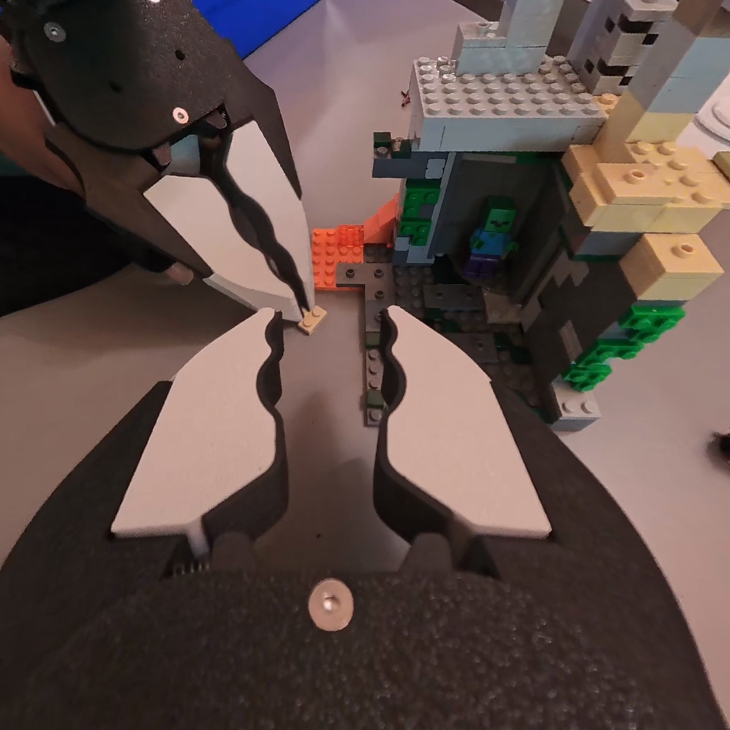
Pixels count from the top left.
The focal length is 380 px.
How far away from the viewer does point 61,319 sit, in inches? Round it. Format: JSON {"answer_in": 8}
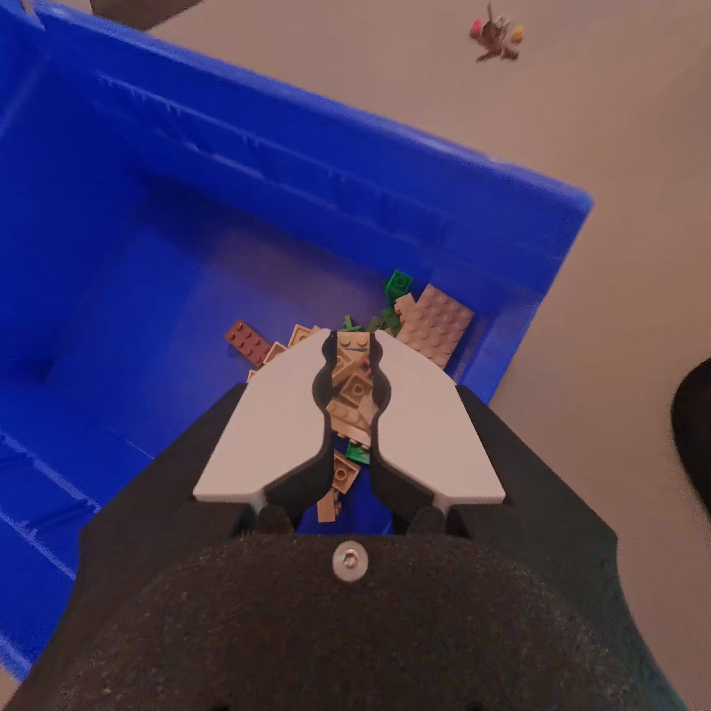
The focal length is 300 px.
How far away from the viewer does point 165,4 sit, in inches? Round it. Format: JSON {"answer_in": 10}
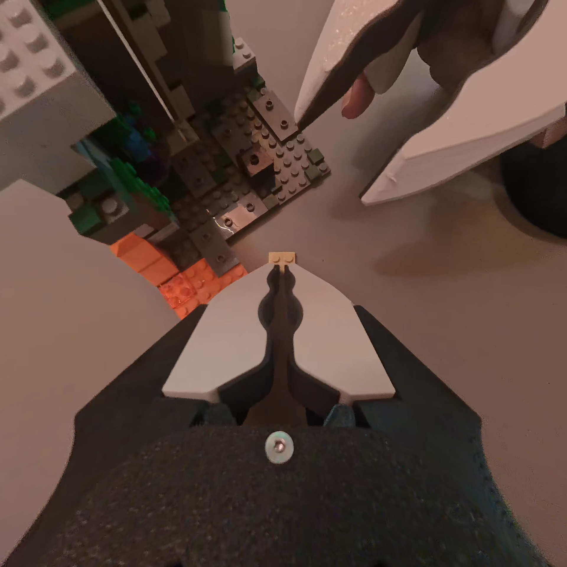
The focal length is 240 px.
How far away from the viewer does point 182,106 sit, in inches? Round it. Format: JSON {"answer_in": 6}
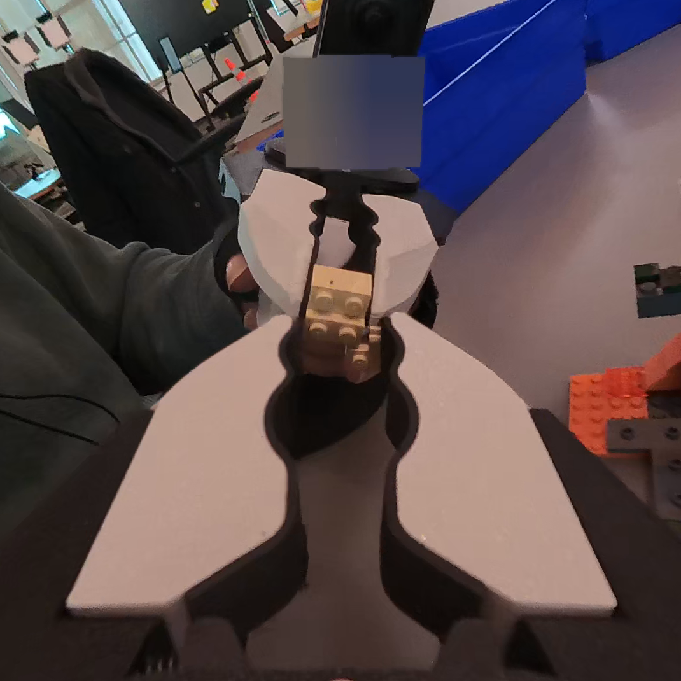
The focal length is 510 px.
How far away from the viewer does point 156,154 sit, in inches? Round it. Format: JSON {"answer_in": 53}
